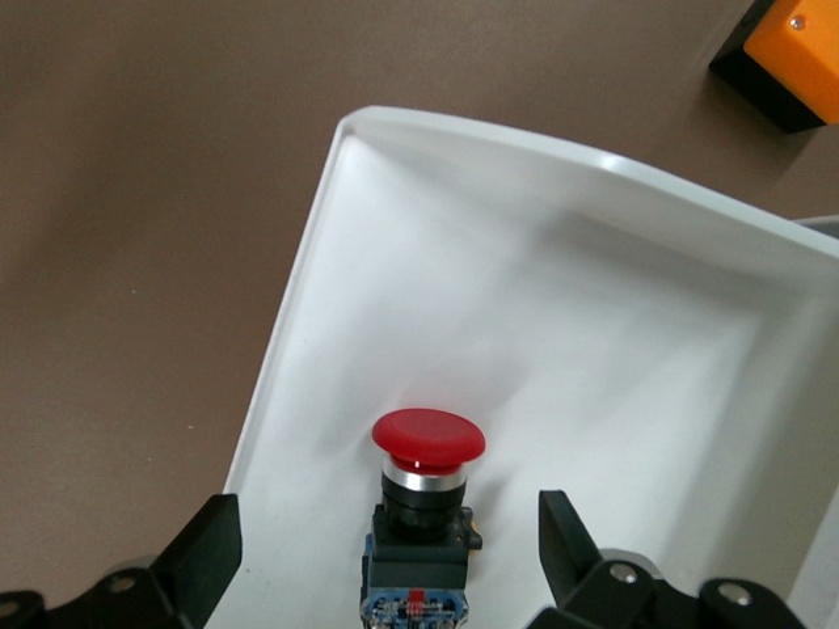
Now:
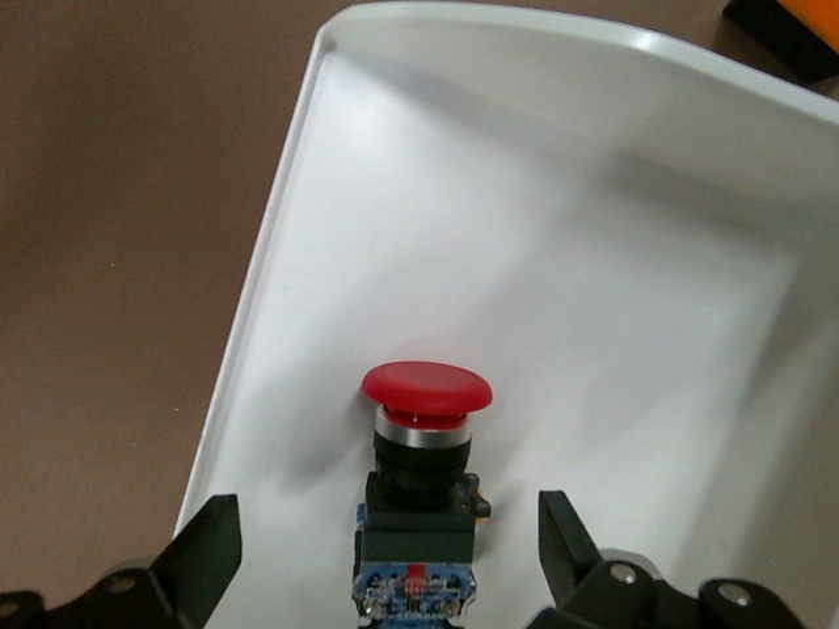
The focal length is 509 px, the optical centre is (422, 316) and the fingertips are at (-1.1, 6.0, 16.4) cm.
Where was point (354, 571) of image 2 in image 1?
[362, 595]
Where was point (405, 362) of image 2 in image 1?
[411, 410]
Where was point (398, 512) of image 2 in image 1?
[401, 545]
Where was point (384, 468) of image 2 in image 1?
[390, 506]
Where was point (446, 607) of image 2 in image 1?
[441, 626]
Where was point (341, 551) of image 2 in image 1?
[349, 574]
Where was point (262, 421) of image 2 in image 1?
[283, 458]
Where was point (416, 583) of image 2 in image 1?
[416, 606]
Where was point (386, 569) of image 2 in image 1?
[390, 593]
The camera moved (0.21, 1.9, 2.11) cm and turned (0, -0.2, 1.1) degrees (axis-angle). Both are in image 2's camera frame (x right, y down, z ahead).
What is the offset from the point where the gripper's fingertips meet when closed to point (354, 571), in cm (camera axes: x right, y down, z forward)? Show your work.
Match in image 1: (362, 595)
Lens distortion: small
Without the rotation = (362, 595) rotated by (0, 0.2, -1.1) degrees = (369, 596)
Shift in y = 596 - 571 = 25 px
Pixels from centre = 596 - 316 = 280 px
Depth = (focal length * move down - pixels from centre * move ahead) / shift = (509 * 1.9 - 280 * 2.11) / 25 = (967.1 - 590.8) / 25 = 376.3 / 25 = 15.1 cm
Right of the camera = (x - centre x) * depth / focal length = (354 - 422) * 15.1 / 509 = -2.0 cm
Down from the camera = (y - centre y) * depth / focal length = (571 - 316) * 15.1 / 509 = 7.6 cm
Offset = (right, down, depth) - fingertips = (-2.0, 7.6, 15.1) - (-1.1, 6.0, 16.4) = (-0.9, 1.6, -1.3) cm
Is that point where the fingertips would close? maybe
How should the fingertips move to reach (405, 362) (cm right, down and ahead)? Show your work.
Match in image 1: (411, 410)
Lens distortion: small
Without the rotation = (411, 410) rotated by (0, 0.2, -1.1) degrees = (415, 410)
Shift in y = 410 - 362 = 48 px
Pixels from centre = 410 - 316 = 94 px
Depth = (focal length * move down - pixels from centre * move ahead) / shift = (509 * 1.9 - 94 * 2.11) / 48 = (967.1 - 198.34) / 48 = 768.76 / 48 = 16.0 cm
Right of the camera = (x - centre x) * depth / focal length = (405 - 422) * 16.0 / 509 = -0.5 cm
Down from the camera = (y - centre y) * depth / focal length = (362 - 316) * 16.0 / 509 = 1.4 cm
Offset = (right, down, depth) - fingertips = (-0.5, 1.4, 16.0) - (-1.1, 6.0, 16.4) = (0.6, -4.6, -0.4) cm
Is that point where the fingertips would close? no
